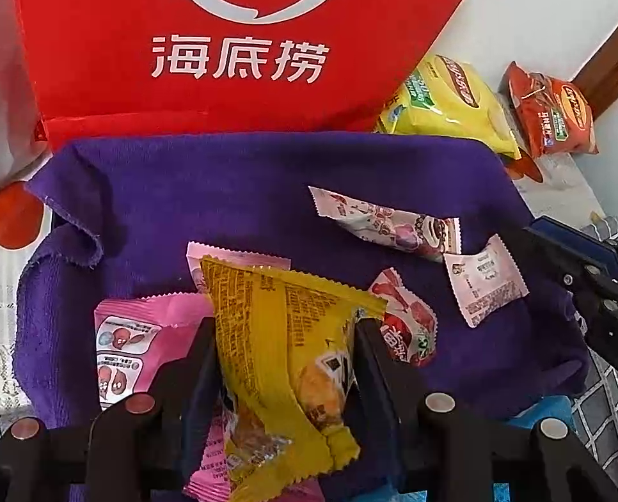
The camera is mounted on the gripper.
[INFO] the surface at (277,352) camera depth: 96 mm
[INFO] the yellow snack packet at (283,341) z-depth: 98 mm
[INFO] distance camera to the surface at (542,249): 166 mm
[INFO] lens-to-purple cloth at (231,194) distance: 242 mm
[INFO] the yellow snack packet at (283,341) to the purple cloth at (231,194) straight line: 160 mm
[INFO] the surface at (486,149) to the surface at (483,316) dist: 151 mm
